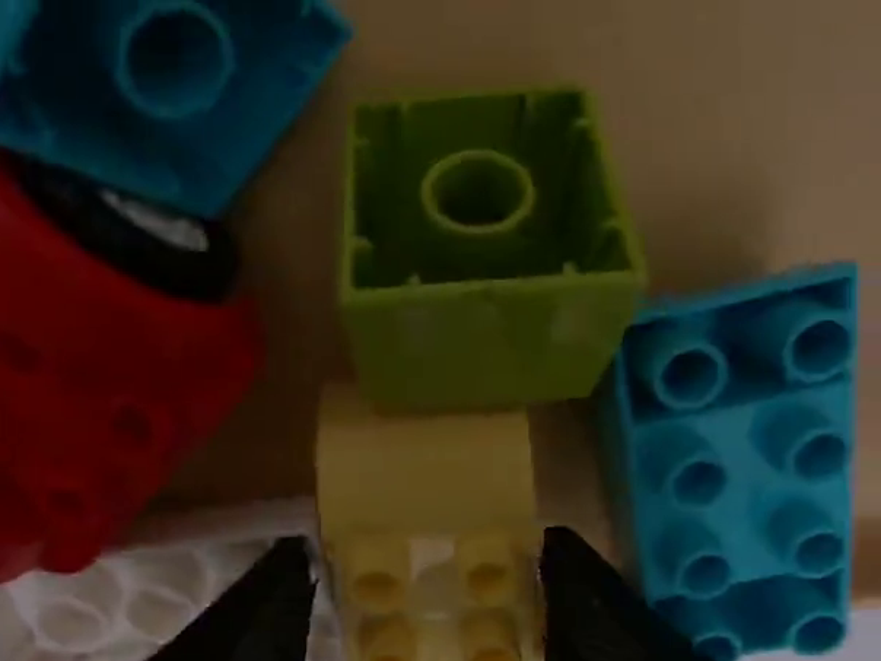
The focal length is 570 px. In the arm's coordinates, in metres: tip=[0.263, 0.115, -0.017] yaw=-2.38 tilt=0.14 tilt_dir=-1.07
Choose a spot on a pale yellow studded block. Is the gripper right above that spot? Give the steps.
Pale yellow studded block: pixel (435, 584)
Going straight down, the gripper lands at: (429, 562)
Offset right in the picture ≈ 0.001 m
Offset up in the picture ≈ 0.001 m
Picture right, in the arm's axes = (cos(yaw), sin(yaw)) = (cos(-2.38), sin(-2.38)) = (-0.724, -0.690)
Picture up, in the arm's axes = (-sin(yaw), cos(yaw)) = (0.690, -0.724)
Move = offset right × picture right + offset up × picture up = 0.001 × (-0.724, -0.690) + 0.001 × (0.690, -0.724) = (0.000, -0.001) m
Goal = tip + move = (0.263, 0.115) + (0.000, -0.001) = (0.263, 0.114) m
Distance to move = √(0.000² + (-0.001)²) = 0.001 m
Lined up (within 0.02 m)? 0.001 < 0.02, so yes
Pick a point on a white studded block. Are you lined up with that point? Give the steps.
White studded block: pixel (137, 598)
Going straight down, the gripper lands at: (429, 562)
Offset right in the picture ≈ -0.049 m
Offset up in the picture ≈ -0.007 m
Picture right, in the arm's axes = (cos(yaw), sin(yaw)) = (cos(-2.38), sin(-2.38)) = (-0.724, -0.690)
Picture up, in the arm's axes = (-sin(yaw), cos(yaw)) = (0.690, -0.724)
Move = offset right × picture right + offset up × picture up = -0.049 × (-0.724, -0.690) + (-0.007) × (0.690, -0.724) = (0.031, 0.039) m
Goal = tip + move = (0.263, 0.115) + (0.031, 0.039) = (0.294, 0.154) m
Distance to move = √(0.031² + 0.039²) = 0.050 m
Lined up (within 0.02 m)? 0.050 ≥ 0.02, so no
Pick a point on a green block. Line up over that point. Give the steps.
Green block: pixel (487, 327)
Going straight down, the gripper lands at: (429, 562)
Offset right in the picture ≈ 0.007 m
Offset up in the picture ≈ 0.045 m
Picture right, in the arm's axes = (cos(yaw), sin(yaw)) = (cos(-2.38), sin(-2.38)) = (-0.724, -0.690)
Picture up, in the arm's axes = (-sin(yaw), cos(yaw)) = (0.690, -0.724)
Move = offset right × picture right + offset up × picture up = 0.007 × (-0.724, -0.690) + 0.045 × (0.690, -0.724) = (0.026, -0.037) m
Goal = tip + move = (0.263, 0.115) + (0.026, -0.037) = (0.289, 0.078) m
Distance to move = √(0.026² + (-0.037)²) = 0.045 m
Lined up already (within 0.02 m)? 0.045 ≥ 0.02, so no
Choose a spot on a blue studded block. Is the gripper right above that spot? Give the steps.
Blue studded block: pixel (747, 474)
Going straight down, the gripper lands at: (429, 562)
Offset right in the picture ≈ 0.045 m
Offset up in the picture ≈ 0.020 m
Picture right, in the arm's axes = (cos(yaw), sin(yaw)) = (cos(-2.38), sin(-2.38)) = (-0.724, -0.690)
Picture up, in the arm's axes = (-sin(yaw), cos(yaw)) = (0.690, -0.724)
Move = offset right × picture right + offset up × picture up = 0.045 × (-0.724, -0.690) + 0.020 × (0.690, -0.724) = (-0.019, -0.046) m
Goal = tip + move = (0.263, 0.115) + (-0.019, -0.046) = (0.244, 0.069) m
Distance to move = √((-0.019)² + (-0.046)²) = 0.050 m
Lined up (within 0.02 m)? 0.050 ≥ 0.02, so no
